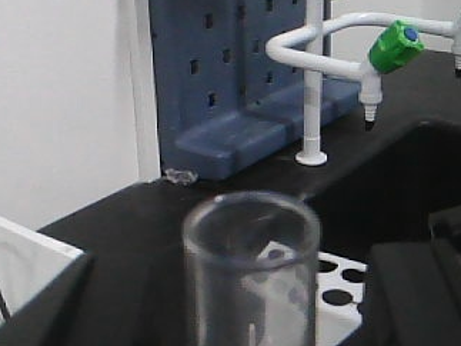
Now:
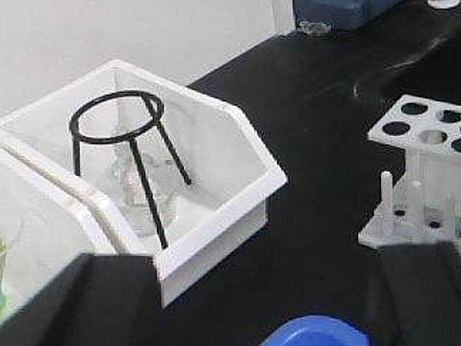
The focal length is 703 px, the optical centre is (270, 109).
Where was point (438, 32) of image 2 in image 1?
[305, 187]
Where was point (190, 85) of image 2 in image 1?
[39, 228]
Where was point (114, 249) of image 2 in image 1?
out of view
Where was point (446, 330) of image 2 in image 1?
on the gripper
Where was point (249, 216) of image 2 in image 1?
out of view
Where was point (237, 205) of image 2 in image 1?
out of view
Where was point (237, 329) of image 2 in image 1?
out of view
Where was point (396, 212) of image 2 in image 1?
out of view
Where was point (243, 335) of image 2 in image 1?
out of view
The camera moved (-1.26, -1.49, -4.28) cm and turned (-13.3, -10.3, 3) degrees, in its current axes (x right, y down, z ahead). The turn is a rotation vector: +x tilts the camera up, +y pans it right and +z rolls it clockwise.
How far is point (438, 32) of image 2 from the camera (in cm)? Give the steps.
Match in image 1: (305, 187)
Lens distortion: small
Corrected for the turn = (305, 187) rotated by (13.3, 10.3, -3) degrees = (435, 17)
Parallax in y = 17 - 32 = -15 px
Pixels from centre = 17 - 109 = -92 px
Depth = (focal length · move down - pixels from centre · move ahead) / parallax = (703 · (-1.49) - (-92) · (-4.28)) / (-15) = (-1047.47 - 393.76) / (-15) = -1441.23 / (-15) = 96.1 cm
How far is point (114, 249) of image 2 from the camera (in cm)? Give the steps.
Match in image 1: out of view, so can't triangulate
Estimated depth ≈ 53.5 cm
